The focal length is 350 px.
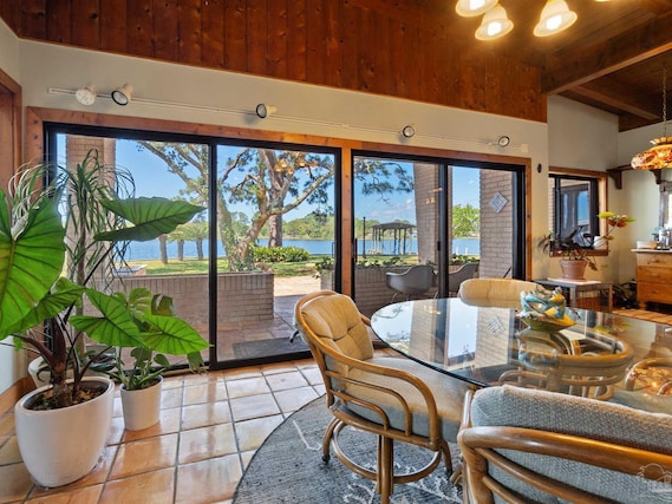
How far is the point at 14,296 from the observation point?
1071 millimetres

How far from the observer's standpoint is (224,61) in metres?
3.04

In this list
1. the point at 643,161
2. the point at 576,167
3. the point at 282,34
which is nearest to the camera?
the point at 282,34

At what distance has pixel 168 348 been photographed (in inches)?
60.2

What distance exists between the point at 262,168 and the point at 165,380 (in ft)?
6.64

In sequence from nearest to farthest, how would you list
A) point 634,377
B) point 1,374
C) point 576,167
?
1. point 634,377
2. point 1,374
3. point 576,167

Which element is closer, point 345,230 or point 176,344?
point 176,344

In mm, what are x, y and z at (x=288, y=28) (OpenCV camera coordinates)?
(-440, -2060, 3260)

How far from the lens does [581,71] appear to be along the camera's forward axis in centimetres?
412

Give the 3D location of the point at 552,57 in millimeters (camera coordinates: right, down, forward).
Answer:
(2644, -2388, 4434)

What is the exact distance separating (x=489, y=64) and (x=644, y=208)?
3665 millimetres

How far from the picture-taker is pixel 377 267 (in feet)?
12.8

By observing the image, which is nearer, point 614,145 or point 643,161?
point 643,161

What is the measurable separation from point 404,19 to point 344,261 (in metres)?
2.62

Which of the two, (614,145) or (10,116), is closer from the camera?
(10,116)

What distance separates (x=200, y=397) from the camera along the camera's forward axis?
252 centimetres

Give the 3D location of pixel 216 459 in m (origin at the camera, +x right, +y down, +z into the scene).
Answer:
(-0.62, 1.08, 1.82)

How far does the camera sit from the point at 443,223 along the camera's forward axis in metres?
4.06

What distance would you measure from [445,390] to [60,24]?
3.58m

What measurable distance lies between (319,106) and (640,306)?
5.49m

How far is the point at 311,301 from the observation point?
1.75 metres

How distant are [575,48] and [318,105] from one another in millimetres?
3216

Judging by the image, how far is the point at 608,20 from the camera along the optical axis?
372 centimetres
